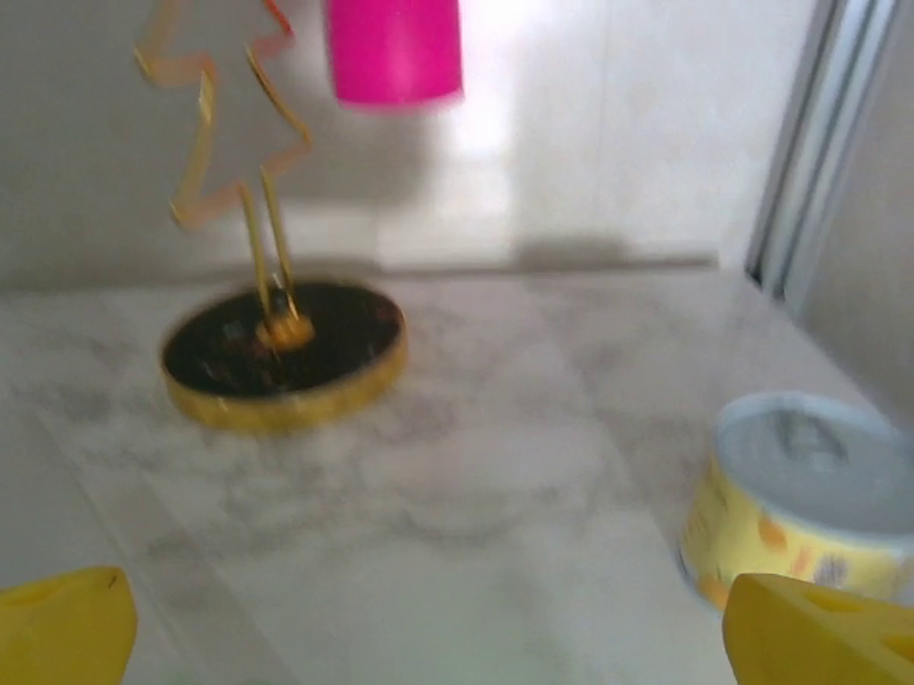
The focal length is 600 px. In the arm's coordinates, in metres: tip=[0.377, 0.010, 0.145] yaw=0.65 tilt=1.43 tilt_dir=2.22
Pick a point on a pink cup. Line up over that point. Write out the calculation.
Pink cup: at (392, 46)
Spot straight below the gripper: below the image
Error right in the image ≈ -0.018 m
Error up in the image ≈ 0.324 m
Image right, in the arm's axes = (cos(yaw), sin(yaw)) = (cos(0.65), sin(0.65)) = (0.796, 0.605)
Image up, in the arm's axes = (-sin(yaw), cos(yaw)) = (-0.605, 0.796)
Move = error right × image right + error up × image up = -0.018 × (0.796, 0.605) + 0.324 × (-0.605, 0.796) = (-0.210, 0.247) m
Target = tip + move = (0.377, 0.010) + (-0.210, 0.247) = (0.167, 0.257) m
Length of the move = √((-0.210)² + 0.247²) = 0.324 m
Lined up to begin with (within 0.02 m)? 0.324 ≥ 0.02, so no
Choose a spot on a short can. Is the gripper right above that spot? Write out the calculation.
Short can: at (800, 495)
Spot straight below the gripper: below the image
Error right in the image ≈ 0.123 m
Error up in the image ≈ 0.090 m
Image right, in the arm's axes = (cos(yaw), sin(yaw)) = (cos(0.65), sin(0.65)) = (0.796, 0.605)
Image up, in the arm's axes = (-sin(yaw), cos(yaw)) = (-0.605, 0.796)
Move = error right × image right + error up × image up = 0.123 × (0.796, 0.605) + 0.090 × (-0.605, 0.796) = (0.043, 0.146) m
Target = tip + move = (0.377, 0.010) + (0.043, 0.146) = (0.420, 0.156) m
Length of the move = √(0.043² + 0.146²) = 0.152 m
Lined up (within 0.02 m)? 0.152 ≥ 0.02, so no
